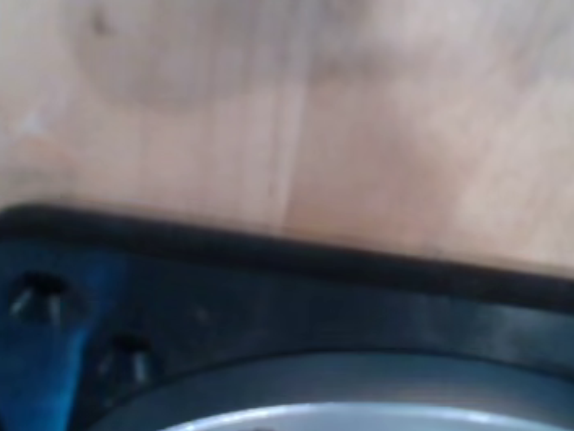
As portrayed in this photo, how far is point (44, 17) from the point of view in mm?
112

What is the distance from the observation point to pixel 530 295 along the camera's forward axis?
0.139 metres

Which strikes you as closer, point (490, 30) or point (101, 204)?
point (490, 30)

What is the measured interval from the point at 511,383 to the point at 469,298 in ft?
0.041

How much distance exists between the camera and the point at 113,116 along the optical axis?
123 mm

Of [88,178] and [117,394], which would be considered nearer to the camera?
[88,178]

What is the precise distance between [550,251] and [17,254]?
73mm

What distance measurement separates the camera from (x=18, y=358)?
153 mm

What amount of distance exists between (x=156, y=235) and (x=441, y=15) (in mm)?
51

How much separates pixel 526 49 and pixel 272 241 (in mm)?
45

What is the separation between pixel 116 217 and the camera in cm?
13.6

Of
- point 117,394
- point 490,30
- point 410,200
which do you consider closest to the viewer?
point 490,30

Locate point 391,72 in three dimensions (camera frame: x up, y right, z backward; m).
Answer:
(0.017, 0.012, -0.115)

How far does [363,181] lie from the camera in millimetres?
128

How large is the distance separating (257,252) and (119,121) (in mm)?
28

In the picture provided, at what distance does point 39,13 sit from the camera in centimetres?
11.2

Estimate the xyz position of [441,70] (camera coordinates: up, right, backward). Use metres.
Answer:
(0.017, 0.018, -0.114)

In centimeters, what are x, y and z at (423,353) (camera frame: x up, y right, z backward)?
(-1.9, 1.9, -13.7)

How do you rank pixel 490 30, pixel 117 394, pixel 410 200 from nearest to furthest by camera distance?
pixel 490 30
pixel 410 200
pixel 117 394

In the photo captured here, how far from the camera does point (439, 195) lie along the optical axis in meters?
0.129

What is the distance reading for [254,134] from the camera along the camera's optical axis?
123 millimetres

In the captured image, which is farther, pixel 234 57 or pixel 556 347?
pixel 556 347
